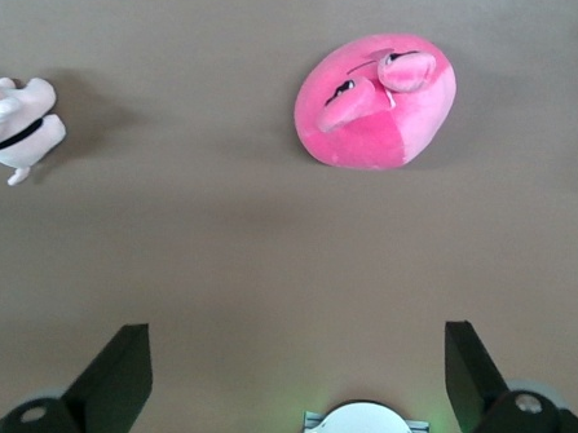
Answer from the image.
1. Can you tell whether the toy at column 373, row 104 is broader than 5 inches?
yep
